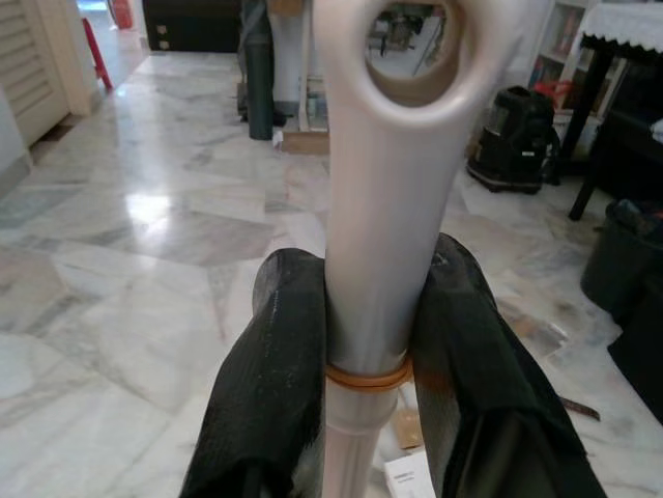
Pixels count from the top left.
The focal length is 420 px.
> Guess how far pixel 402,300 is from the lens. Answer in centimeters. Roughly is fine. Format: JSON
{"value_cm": 8}
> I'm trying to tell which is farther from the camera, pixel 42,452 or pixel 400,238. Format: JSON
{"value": "pixel 42,452"}
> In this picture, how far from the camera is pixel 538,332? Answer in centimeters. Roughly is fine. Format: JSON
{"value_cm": 120}
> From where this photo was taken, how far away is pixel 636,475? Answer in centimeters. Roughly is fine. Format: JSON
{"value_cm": 88}
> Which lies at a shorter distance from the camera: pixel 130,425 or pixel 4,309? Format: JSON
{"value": "pixel 130,425"}
